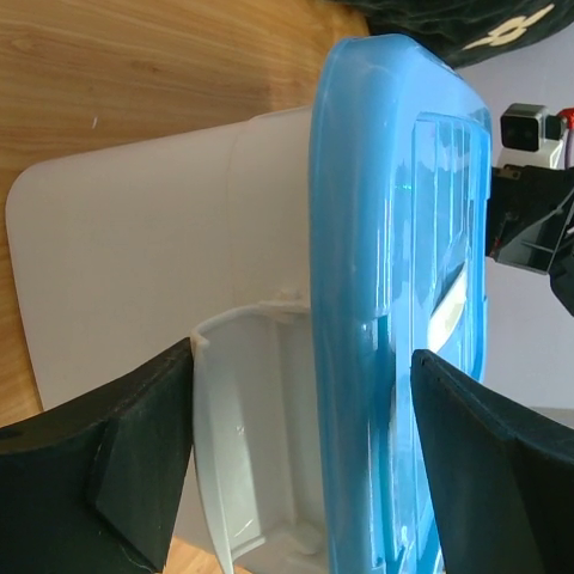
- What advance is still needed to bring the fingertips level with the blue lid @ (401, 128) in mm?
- About 36 millimetres along the axis.
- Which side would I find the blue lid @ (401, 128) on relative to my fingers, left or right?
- It's right for the blue lid @ (401, 128).
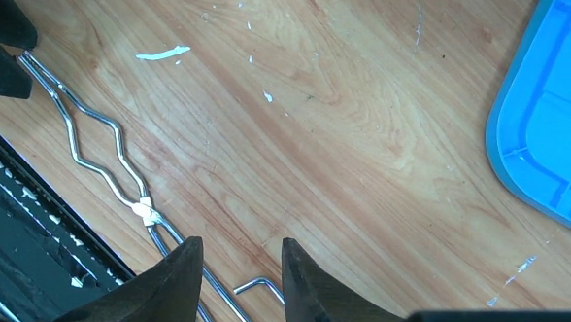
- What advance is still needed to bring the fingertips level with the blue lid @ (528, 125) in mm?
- About 99 millimetres along the axis.
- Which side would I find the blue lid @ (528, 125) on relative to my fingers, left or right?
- It's right for the blue lid @ (528, 125).
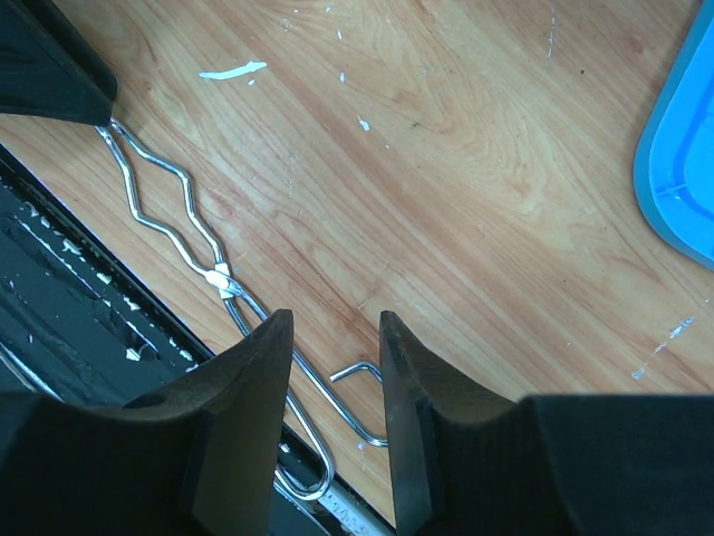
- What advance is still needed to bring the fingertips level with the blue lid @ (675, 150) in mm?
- About 97 millimetres along the axis.
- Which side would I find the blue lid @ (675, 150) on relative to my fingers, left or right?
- It's right for the blue lid @ (675, 150).
